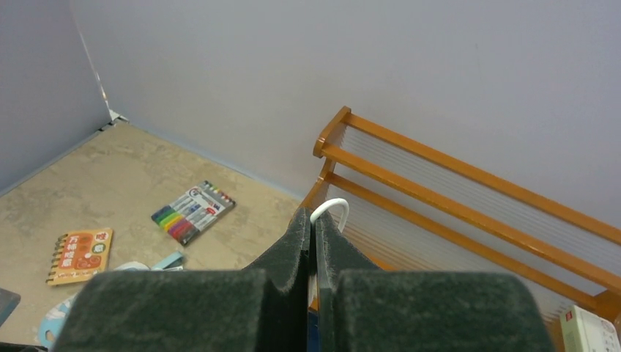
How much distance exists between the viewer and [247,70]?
572mm

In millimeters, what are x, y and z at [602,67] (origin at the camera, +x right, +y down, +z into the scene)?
(326, -129, 359)

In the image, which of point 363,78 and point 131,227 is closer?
point 363,78

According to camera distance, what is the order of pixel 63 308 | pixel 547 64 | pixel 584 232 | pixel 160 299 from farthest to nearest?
pixel 63 308 > pixel 584 232 > pixel 547 64 > pixel 160 299

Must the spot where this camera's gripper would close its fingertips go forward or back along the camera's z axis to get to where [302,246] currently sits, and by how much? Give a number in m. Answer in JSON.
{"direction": "back", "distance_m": 0.054}

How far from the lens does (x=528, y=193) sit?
1.427ft

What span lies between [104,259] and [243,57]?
43.7cm

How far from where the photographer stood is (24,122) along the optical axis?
2.158ft

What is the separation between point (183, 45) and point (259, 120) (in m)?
0.20

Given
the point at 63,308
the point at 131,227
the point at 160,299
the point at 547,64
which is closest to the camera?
the point at 160,299

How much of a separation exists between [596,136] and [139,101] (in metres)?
0.87

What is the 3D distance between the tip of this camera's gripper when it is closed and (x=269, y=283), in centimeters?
11.2

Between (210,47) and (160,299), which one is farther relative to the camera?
(210,47)

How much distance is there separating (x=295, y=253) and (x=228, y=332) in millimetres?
60

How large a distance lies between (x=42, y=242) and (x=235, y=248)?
0.34 m

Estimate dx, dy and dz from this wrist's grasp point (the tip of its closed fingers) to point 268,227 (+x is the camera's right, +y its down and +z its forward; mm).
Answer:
(-100, 83, 526)

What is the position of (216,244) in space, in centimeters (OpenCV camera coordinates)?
(-19.8, 12.5, 62.9)

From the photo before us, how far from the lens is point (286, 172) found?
0.71m

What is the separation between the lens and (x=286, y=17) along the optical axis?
47.8cm

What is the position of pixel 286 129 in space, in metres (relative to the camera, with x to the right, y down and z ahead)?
(-0.058, -0.101, 0.624)

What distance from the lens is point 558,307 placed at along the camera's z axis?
19.30 inches

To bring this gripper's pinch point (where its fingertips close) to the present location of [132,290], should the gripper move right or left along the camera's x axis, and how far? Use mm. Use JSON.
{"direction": "left", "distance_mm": 17}

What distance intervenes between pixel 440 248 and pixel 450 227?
0.06 metres

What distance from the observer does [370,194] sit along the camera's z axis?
56.7 centimetres

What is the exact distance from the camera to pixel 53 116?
0.71m

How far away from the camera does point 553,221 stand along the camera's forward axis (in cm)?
43.3

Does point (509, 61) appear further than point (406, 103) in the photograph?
No
